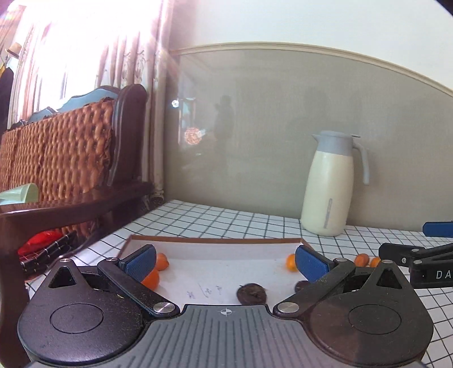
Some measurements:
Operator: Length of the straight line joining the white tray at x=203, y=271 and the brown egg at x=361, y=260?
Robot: 31.6 cm
